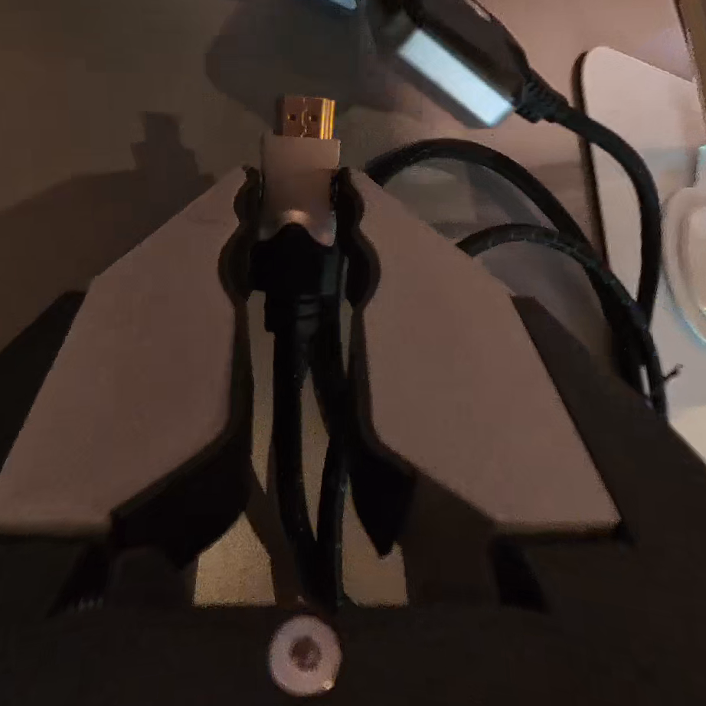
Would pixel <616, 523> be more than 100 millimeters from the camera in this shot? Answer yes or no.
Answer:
No
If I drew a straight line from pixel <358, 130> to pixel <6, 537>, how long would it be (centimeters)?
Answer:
Around 17.7 centimeters, point to point.
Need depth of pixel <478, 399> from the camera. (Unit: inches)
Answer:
It's about 3.2 inches away.
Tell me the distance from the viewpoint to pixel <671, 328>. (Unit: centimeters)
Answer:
31.8 centimeters, roughly.
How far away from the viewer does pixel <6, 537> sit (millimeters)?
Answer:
Pixel <6, 537> sits about 65 millimeters away.
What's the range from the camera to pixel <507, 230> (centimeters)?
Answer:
Roughly 23.3 centimeters from the viewpoint.
